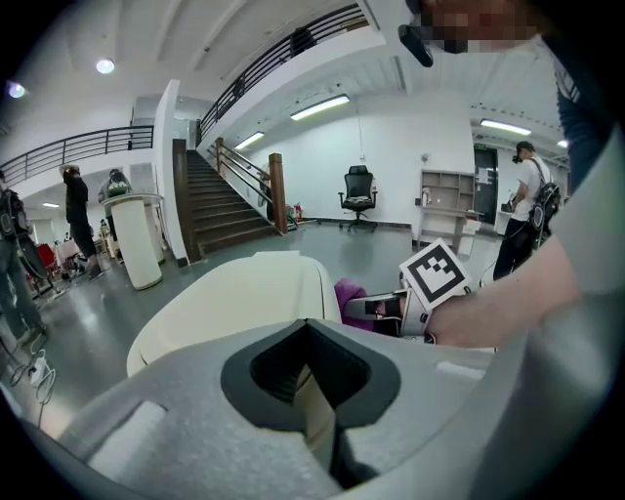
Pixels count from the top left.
**Question:** How far do you reckon pixel (x=418, y=318) is from the staircase @ (x=220, y=211), in centimetres? Leave out the unit.
**Answer:** 263

**Question:** I need to know: is the staircase @ (x=220, y=211) nearer the camera than the black office chair @ (x=358, y=186) is?
**Answer:** yes

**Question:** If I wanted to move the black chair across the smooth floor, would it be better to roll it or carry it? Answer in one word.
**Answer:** Roll

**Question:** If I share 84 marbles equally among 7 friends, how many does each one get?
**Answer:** Each friend gets 12 marbles.

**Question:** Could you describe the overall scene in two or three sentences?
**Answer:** This is a wide fisheye view of a bright, white-walled indoor space with a shiny floor and a railed upper level. Several people are standing around, at least one of them wearing a backpack-like device. In the foreground are grey gripper parts, a pale rounded surface and someone's arm beside a black-and-white square marker.

**Question:** Depth check: is pixel (x=377, y=160) in front of pixel (x=418, y=318) from the camera's point of view?
**Answer:** no

**Question:** Under 100 cm from the camera, pixel (x=209, y=184)?
**Answer:** no

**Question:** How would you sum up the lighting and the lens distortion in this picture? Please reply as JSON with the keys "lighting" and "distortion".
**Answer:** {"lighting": "bright indoor ceiling lights", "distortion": "strong fisheye curvature with dark corners"}

